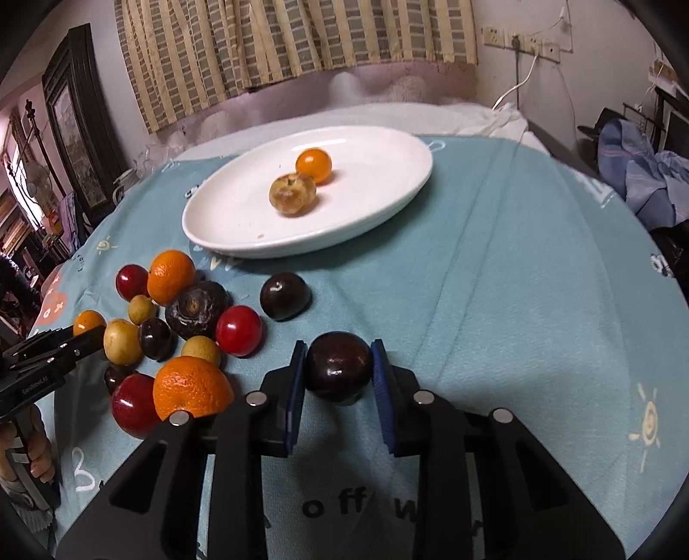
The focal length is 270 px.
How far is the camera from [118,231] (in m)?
0.324

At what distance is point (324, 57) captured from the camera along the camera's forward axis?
0.687 meters

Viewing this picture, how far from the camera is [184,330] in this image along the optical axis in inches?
5.95

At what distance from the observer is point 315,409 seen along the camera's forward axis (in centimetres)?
11.8

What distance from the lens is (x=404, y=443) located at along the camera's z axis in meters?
0.063

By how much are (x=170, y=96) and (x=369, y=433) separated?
1.327m

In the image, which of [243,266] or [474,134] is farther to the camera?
[474,134]

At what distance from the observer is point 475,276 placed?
0.145 meters

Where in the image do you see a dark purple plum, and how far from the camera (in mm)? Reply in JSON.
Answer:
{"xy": [338, 366], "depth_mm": 108}

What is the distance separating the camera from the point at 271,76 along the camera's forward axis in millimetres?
662

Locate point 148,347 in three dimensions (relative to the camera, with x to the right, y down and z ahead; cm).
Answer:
(-13.4, 4.6, 14.5)

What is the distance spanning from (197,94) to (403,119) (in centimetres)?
101.5

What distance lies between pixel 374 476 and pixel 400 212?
0.609 feet

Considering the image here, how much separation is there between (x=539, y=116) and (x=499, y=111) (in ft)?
2.148

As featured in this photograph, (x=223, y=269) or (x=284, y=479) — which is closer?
(x=284, y=479)

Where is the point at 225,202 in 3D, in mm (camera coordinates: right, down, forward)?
(-133, -91, 276)

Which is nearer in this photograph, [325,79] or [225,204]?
[225,204]

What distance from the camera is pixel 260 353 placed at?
0.148 meters
